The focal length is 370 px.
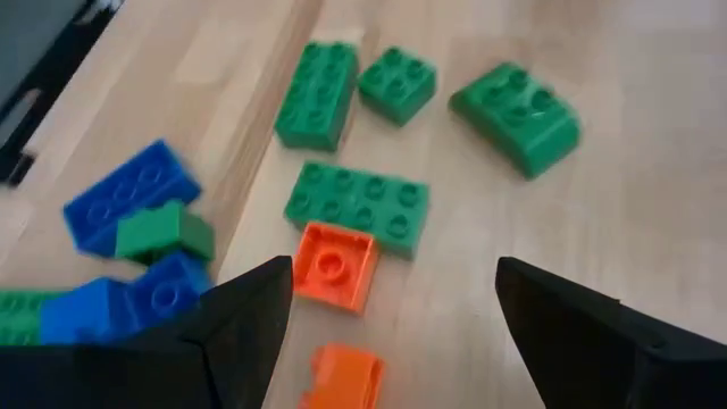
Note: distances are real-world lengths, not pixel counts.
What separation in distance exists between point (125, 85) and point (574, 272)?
1.003 feet

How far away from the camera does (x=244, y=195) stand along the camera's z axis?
0.204 meters

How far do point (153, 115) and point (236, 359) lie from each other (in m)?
0.231

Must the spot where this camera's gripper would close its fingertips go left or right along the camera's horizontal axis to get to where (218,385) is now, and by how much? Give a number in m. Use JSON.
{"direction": "left", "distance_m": 0.035}

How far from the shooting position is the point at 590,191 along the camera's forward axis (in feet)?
0.564

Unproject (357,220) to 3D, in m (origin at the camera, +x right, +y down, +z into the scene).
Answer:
(-0.004, 0.007, 0.165)

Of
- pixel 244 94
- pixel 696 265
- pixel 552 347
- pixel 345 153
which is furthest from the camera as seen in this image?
pixel 244 94

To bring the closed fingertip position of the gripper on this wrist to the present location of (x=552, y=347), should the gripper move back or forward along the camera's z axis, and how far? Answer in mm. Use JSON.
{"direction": "back", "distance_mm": 28}

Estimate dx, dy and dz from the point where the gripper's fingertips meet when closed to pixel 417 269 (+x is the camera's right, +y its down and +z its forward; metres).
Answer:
(0.013, 0.011, 0.061)

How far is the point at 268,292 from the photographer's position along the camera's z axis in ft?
0.266

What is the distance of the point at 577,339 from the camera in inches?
2.89

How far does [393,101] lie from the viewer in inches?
7.62

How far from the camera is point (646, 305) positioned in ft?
0.486

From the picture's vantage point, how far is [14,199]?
235 millimetres

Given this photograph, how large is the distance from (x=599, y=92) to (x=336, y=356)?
0.187 m

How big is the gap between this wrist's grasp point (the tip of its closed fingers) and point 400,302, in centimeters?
6.2

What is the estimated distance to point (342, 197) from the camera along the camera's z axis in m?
0.172

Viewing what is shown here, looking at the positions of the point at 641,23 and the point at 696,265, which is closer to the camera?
the point at 696,265

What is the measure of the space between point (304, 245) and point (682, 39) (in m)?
0.230

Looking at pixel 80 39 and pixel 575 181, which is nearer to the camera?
pixel 575 181

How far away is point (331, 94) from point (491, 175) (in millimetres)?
94

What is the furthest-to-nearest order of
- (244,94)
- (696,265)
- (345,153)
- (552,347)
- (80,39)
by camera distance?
(80,39) > (244,94) > (345,153) > (696,265) > (552,347)

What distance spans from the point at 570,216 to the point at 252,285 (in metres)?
0.149

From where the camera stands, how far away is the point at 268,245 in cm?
18.9

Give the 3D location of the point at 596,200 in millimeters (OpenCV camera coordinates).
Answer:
(107, -2, 169)

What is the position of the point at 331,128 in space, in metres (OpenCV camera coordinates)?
(-0.019, -0.041, 0.195)
